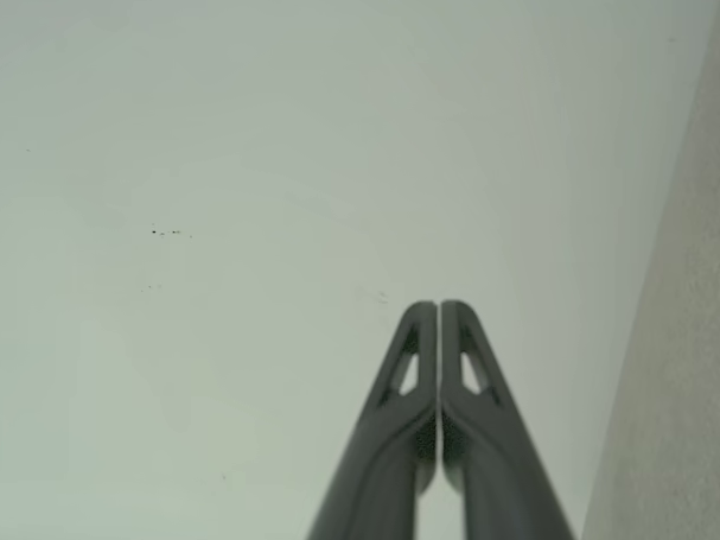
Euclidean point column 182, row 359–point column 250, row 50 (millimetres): 329
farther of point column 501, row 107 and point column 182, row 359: point column 182, row 359
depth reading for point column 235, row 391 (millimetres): 654
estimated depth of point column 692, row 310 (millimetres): 280
